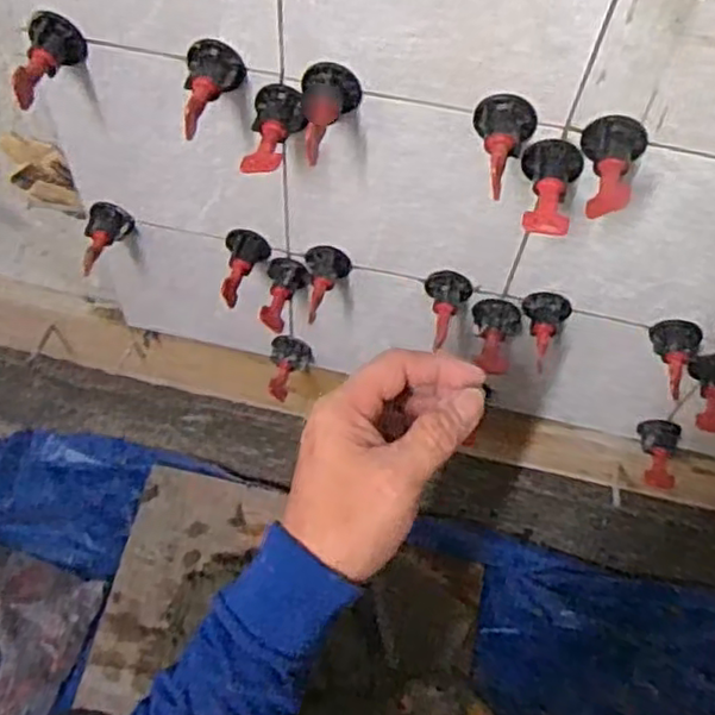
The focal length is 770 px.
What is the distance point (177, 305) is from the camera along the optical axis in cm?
62.9

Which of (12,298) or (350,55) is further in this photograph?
(12,298)

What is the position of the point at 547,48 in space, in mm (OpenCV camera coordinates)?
(89, -145, 363)

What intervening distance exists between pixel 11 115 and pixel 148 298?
7.03 inches

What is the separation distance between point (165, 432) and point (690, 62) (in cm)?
73.4

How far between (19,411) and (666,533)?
792mm

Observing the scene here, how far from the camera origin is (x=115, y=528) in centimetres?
96.8

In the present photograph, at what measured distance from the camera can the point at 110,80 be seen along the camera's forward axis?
433 mm

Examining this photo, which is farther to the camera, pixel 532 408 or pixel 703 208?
pixel 532 408

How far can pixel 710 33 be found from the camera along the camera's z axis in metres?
0.339

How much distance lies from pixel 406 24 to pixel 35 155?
0.954 ft

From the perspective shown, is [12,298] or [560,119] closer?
[560,119]

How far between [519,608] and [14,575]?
597 millimetres

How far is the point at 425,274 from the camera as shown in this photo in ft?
1.727

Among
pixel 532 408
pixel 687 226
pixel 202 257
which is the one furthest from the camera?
pixel 532 408

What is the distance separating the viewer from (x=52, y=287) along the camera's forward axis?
0.683 meters

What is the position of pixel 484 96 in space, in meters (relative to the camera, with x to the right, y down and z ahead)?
(0.065, -0.133, 0.393)

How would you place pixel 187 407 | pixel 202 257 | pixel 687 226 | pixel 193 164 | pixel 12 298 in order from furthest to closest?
pixel 187 407 > pixel 12 298 > pixel 202 257 > pixel 193 164 > pixel 687 226

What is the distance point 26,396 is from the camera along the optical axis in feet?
3.102

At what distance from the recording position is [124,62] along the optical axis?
422mm

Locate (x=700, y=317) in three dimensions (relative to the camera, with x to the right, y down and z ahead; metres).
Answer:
(0.219, -0.026, 0.504)

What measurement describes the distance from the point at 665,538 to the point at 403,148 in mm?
638

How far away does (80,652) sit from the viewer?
0.888 metres
